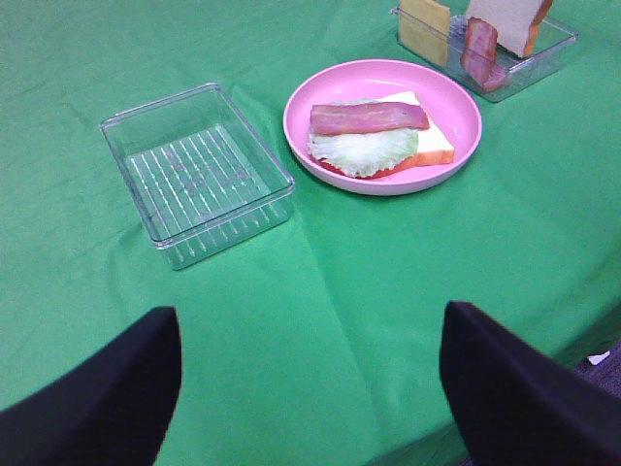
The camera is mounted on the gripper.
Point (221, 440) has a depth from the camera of 0.34 meters.
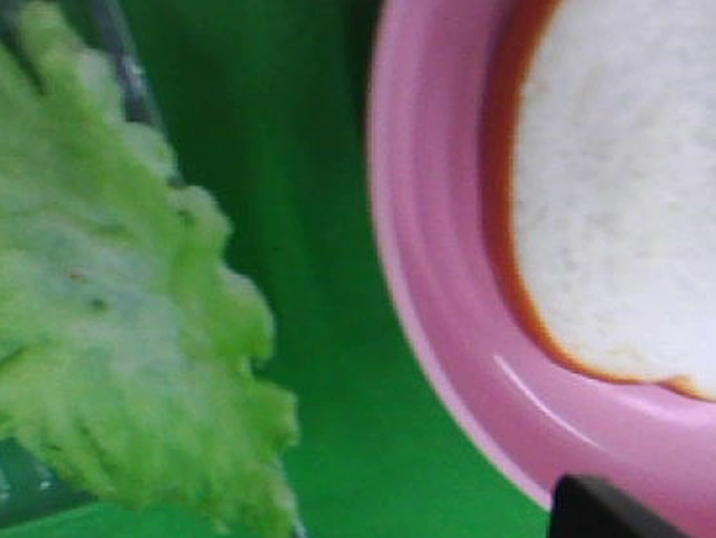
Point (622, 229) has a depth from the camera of 0.20 meters.
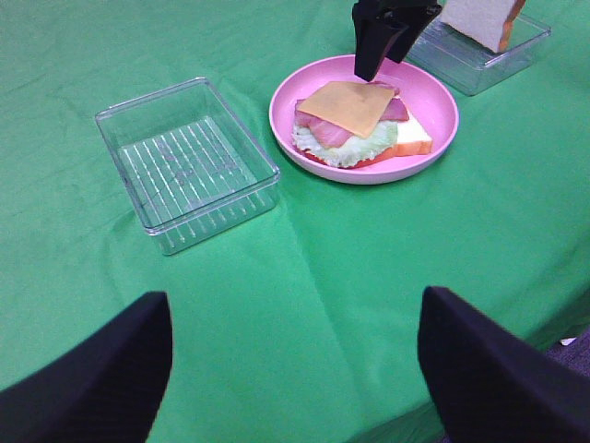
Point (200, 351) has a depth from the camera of 0.37 meters.
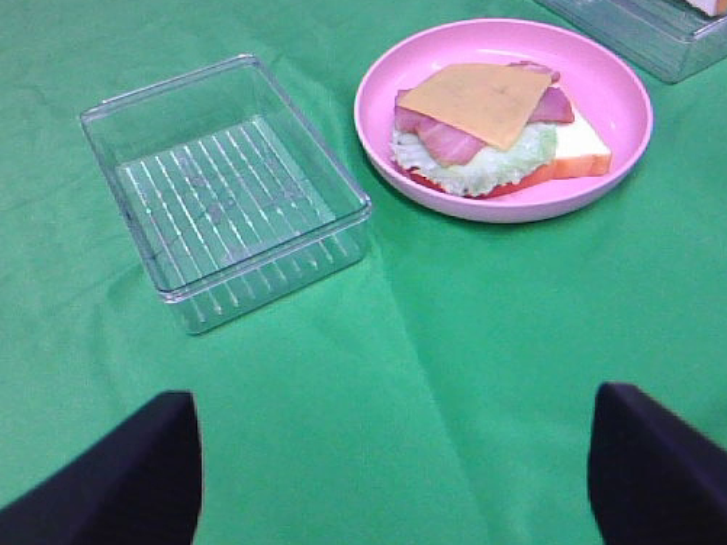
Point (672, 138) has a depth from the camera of 0.52 meters.
